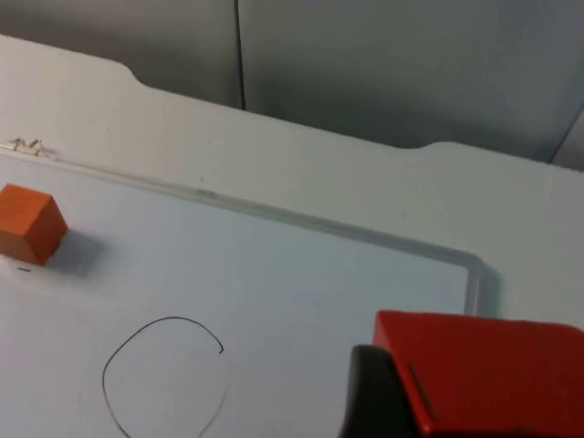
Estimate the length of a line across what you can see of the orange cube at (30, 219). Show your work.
Actual span ≈ 6.7 cm
Edge pixels: (20, 259), (38, 192)
Apparent span = sqrt((38 - 20)^2 + (259 - 192)^2) = 69 px
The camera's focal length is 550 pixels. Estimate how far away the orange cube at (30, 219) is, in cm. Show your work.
Depth = focal length * actual span / apparent span = 550 * 6.7 / 69 = 53.4 cm
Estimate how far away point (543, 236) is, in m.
0.59
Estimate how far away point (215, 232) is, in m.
0.57
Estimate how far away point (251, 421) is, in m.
0.46
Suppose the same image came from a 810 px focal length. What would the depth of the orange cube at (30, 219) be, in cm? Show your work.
Depth = focal length * actual span / apparent span = 810 * 6.7 / 69 = 78.7 cm
